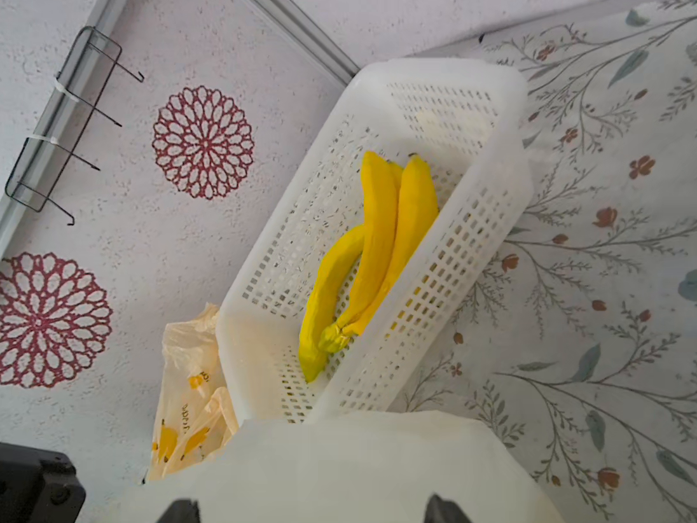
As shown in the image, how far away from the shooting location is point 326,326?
502 mm

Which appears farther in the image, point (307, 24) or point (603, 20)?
point (307, 24)

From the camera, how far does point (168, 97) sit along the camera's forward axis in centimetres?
67.1

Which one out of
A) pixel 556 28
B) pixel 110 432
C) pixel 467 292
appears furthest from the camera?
pixel 110 432

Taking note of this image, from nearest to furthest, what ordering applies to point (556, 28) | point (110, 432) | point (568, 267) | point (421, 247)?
point (421, 247)
point (568, 267)
point (556, 28)
point (110, 432)

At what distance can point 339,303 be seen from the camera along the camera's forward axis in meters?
0.523

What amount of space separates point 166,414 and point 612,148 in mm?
561

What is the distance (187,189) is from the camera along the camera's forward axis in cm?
71.4

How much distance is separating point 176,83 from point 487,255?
1.829ft

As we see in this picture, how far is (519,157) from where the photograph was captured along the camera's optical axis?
33.3 cm

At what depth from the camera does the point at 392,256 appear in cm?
41.0

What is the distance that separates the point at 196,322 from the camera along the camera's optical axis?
617mm

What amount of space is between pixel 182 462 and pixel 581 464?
1.307ft

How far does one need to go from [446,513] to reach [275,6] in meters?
0.774

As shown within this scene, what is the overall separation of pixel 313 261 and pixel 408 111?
0.203 metres

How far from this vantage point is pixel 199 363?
1.918 ft

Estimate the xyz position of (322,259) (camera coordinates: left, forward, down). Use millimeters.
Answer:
(36, 535, -2)

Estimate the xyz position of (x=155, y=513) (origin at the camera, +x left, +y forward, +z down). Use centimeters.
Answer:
(7.8, 16.0, 9.4)

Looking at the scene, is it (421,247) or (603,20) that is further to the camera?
(603,20)

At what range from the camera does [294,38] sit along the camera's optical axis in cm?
74.8

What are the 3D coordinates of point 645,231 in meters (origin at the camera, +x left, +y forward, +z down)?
(-0.200, 0.311, -0.018)

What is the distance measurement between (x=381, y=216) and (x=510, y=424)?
8.06 inches
